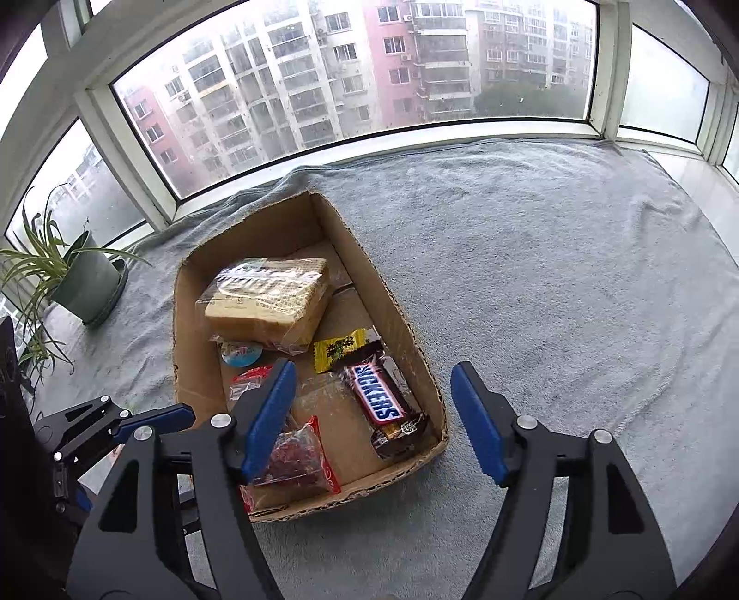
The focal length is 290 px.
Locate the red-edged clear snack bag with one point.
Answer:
[295,457]

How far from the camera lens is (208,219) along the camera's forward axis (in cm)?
39.1

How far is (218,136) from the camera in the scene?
14.08 inches

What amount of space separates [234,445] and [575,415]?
0.224m

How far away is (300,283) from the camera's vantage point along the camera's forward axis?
22.1 cm

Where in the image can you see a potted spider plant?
[82, 276]

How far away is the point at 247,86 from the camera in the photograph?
12.03 inches

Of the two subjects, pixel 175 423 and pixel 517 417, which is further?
pixel 175 423

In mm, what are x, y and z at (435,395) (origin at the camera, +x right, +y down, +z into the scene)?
(35, 56, 144)

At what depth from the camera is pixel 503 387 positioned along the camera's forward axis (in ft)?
0.625

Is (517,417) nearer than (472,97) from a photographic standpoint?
Yes

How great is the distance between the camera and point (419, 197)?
1.082 ft

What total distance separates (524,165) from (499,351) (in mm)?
293

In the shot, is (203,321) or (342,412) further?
(203,321)

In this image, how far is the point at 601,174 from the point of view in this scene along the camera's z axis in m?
0.313

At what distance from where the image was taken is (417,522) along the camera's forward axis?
0.145 metres

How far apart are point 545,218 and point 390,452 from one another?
0.959 feet

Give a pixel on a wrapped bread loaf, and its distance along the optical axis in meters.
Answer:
(268, 296), 0.214 meters

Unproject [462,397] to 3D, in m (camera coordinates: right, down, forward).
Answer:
(0.034, 0.040, 0.098)

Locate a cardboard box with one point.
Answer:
(387, 286)

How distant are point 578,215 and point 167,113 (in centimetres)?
60.4
